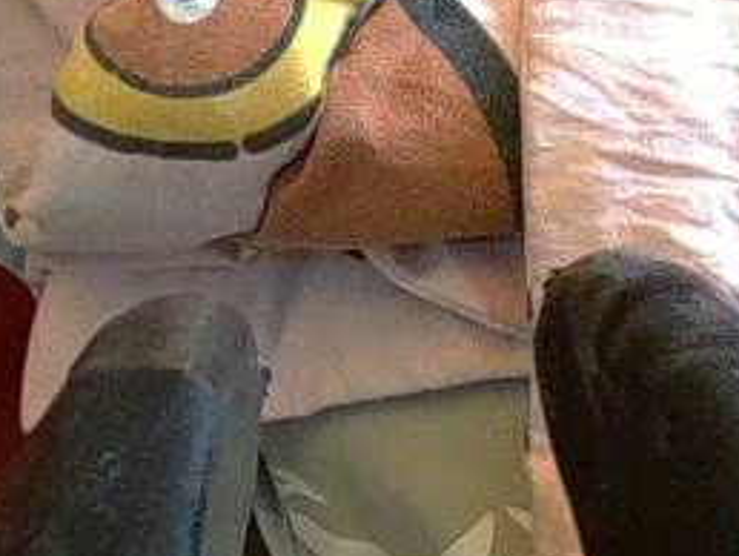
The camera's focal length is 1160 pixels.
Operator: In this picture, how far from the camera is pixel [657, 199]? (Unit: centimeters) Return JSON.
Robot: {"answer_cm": 23.4}
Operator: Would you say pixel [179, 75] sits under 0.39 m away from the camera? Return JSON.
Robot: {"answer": true}
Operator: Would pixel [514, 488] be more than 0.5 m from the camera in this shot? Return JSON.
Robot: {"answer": false}
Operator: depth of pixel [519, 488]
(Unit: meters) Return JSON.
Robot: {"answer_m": 0.271}
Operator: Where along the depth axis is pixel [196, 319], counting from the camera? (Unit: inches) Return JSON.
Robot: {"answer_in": 3.5}
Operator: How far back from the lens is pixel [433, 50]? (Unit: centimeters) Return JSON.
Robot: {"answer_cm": 24.9}
